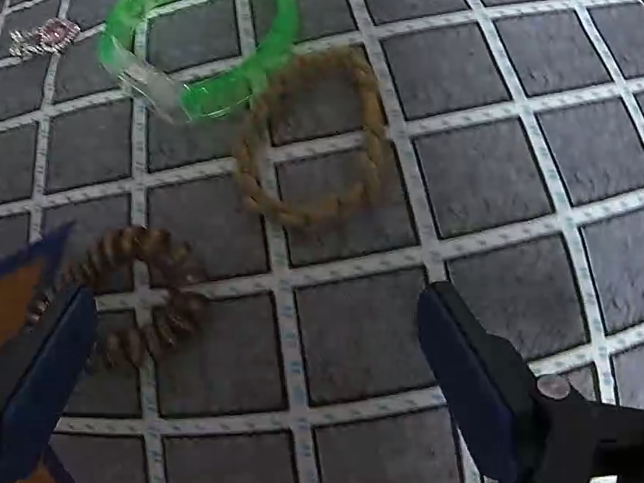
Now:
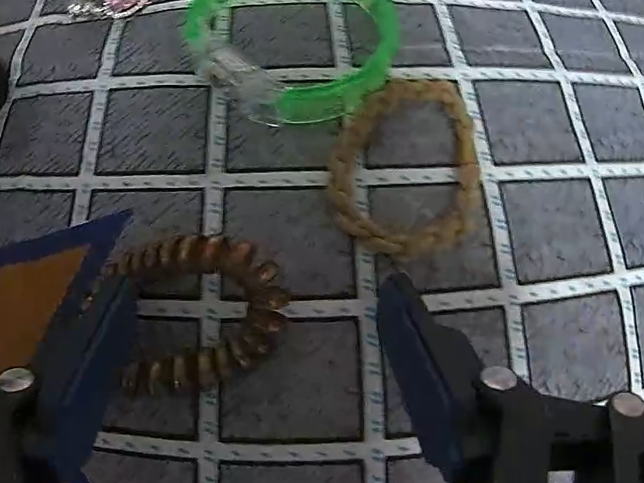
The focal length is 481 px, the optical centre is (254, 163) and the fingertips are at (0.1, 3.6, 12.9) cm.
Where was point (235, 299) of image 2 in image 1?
[160, 287]
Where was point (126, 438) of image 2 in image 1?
[83, 420]
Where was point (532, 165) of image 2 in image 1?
[450, 114]
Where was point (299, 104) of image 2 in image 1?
[202, 99]
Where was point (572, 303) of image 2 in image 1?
[506, 252]
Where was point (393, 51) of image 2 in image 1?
[292, 28]
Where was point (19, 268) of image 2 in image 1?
out of view
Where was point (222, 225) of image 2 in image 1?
[147, 222]
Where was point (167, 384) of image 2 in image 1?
[108, 367]
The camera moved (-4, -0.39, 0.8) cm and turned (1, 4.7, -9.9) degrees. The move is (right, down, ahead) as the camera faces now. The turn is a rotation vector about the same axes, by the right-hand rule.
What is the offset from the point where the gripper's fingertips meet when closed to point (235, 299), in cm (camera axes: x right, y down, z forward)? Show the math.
Match in image 1: (160, 287)
Lens distortion: small
Corrected for the turn = (160, 287) rotated by (-1, -4.7, 9.9) degrees = (97, 277)
Parallax in x = 97 − 235 = -138 px
Pixels from centre = 97 − 254 = -157 px
Depth = (focal length × move right − pixels from centre × move ahead) ÷ parallax = (481 × (-4) − (-157) × 0.8) ÷ (-138) = (-1924 − (-125.6)) ÷ (-138) = -1798.4 ÷ (-138) = 13.0 cm
Right of the camera = (x − centre x) × depth ÷ focal length = (235 − 254) × 13.0 ÷ 481 = -0.5 cm
Down from the camera = (y − centre y) × depth ÷ focal length = (299 − 163) × 13.0 ÷ 481 = 3.7 cm
Offset = (right, down, depth) − fingertips = (-0.5, 3.7, 13.0) − (0.1, 3.6, 12.9) = (-0.6, 0.1, 0.1) cm
Between the fingers? yes
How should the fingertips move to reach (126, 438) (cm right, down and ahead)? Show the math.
Match in image 1: (83, 420)
Lens distortion: too large to triangulate
Depth by eye ≈ 11.1 cm
Right of the camera ≈ -3.4 cm
Down from the camera ≈ 7.4 cm
Offset = (right, down, depth) − fingertips = (-3.4, 7.4, 11.1) − (0.1, 3.6, 12.9) = (-3.5, 3.8, -1.8) cm
Between the fingers? no
